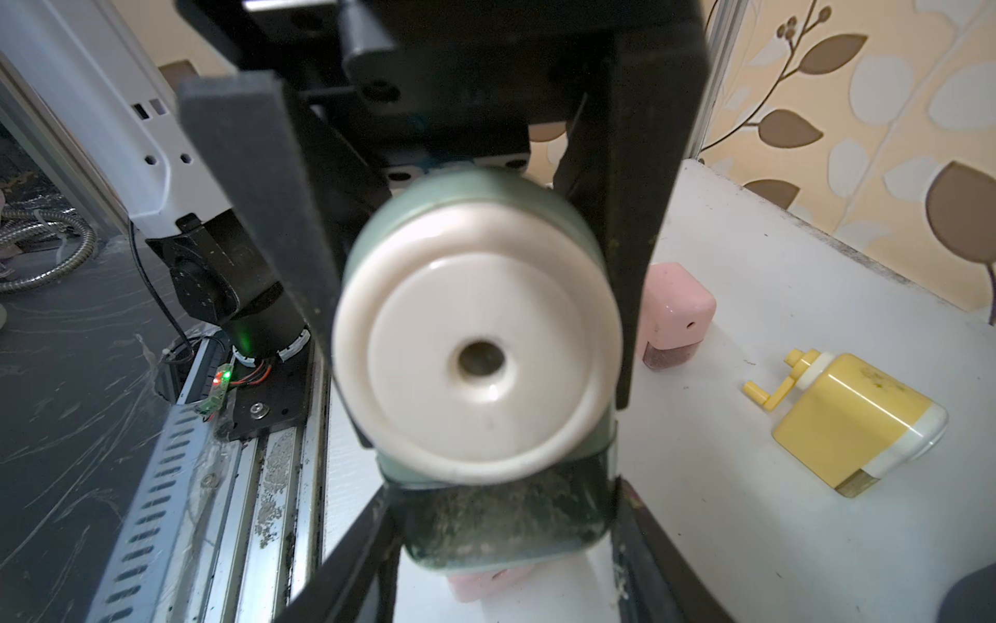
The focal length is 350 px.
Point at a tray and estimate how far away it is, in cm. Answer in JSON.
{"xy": [566, 543], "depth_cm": 9.5}
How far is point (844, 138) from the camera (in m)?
0.493
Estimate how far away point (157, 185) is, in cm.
23.9
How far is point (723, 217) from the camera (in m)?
0.567
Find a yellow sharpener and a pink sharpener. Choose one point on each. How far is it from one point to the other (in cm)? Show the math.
Yellow sharpener: at (857, 421), depth ≈ 24.2 cm
Pink sharpener: at (673, 312), depth ≈ 30.7 cm
Gap in the image plane ≈ 12.0 cm
Depth gap = 30.7 - 24.2 = 6.5 cm
Distance = sqrt(gap in the image plane^2 + depth gap^2) = sqrt(12.0^2 + 6.5^2) = 13.6 cm
